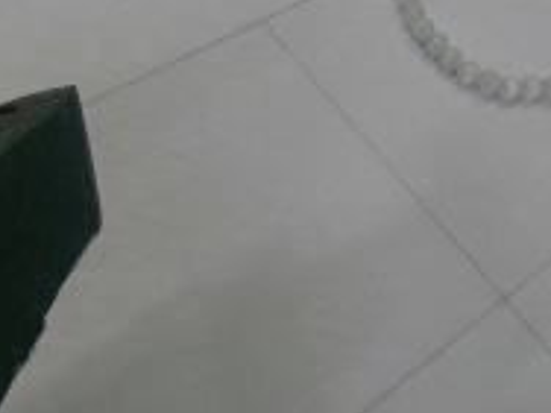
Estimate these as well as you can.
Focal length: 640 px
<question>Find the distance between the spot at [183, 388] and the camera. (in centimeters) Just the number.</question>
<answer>12.5</answer>
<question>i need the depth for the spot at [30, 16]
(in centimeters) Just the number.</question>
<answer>16.5</answer>
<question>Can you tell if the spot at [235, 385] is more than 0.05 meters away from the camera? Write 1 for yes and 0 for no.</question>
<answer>1</answer>
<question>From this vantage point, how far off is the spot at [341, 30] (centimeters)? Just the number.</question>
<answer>16.6</answer>
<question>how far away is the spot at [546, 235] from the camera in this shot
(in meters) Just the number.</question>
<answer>0.141</answer>
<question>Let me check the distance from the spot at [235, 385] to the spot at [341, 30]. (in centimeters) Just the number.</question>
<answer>9.4</answer>
